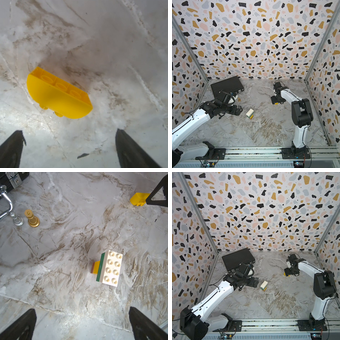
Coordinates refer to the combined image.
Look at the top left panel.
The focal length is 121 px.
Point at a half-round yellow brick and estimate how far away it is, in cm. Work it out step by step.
Pixel: (59, 94)
Edge pixels: (26, 80), (88, 113)
Size in the image = √((88 - 26)² + (113 - 80)²) = 70 px
Physical size ≈ 6.2 cm
Depth = focal length × physical size / size in the image = 121 × 6.2 / 70 = 10.7 cm
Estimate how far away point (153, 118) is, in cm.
15.0
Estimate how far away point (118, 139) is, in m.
0.091
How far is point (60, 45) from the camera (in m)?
0.130
